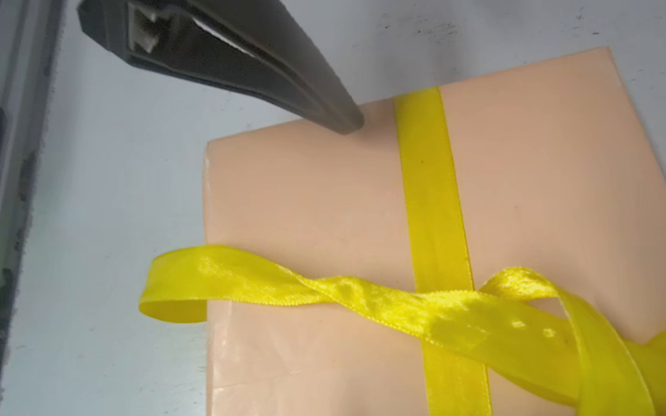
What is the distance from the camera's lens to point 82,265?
24.4 cm

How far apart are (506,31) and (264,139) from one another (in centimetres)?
18.2

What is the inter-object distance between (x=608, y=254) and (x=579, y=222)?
0.047ft

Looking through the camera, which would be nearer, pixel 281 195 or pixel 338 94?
pixel 338 94

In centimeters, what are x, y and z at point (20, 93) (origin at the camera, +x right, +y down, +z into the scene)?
(-23.6, -7.9, 30.8)

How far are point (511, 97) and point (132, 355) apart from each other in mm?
225

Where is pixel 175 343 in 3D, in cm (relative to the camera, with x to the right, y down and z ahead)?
(-8.6, 7.0, 21.1)

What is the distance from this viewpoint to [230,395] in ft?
0.463

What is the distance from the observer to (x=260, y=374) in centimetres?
14.2

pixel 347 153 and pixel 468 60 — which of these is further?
pixel 468 60

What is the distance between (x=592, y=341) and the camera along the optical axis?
120 millimetres

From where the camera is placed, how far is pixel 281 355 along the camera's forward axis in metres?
0.144

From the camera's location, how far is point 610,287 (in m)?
0.138

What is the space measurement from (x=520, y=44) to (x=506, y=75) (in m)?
0.102

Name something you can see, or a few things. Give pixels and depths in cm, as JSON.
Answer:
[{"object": "yellow ribbon", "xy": [428, 231], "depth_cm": 15.4}]

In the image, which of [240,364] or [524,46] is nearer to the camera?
[240,364]

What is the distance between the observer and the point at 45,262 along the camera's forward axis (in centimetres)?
24.9

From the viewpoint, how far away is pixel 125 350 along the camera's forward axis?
0.215 m
